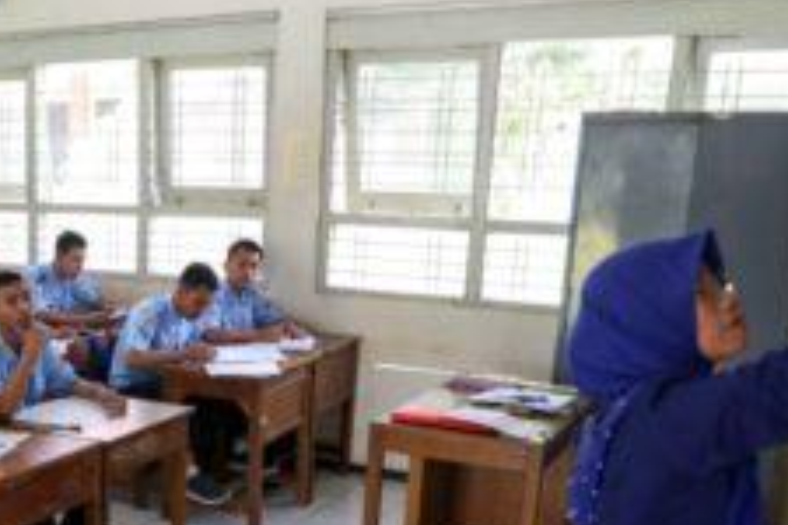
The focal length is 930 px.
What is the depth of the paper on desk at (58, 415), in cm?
327.1
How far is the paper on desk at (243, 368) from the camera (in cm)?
399.8
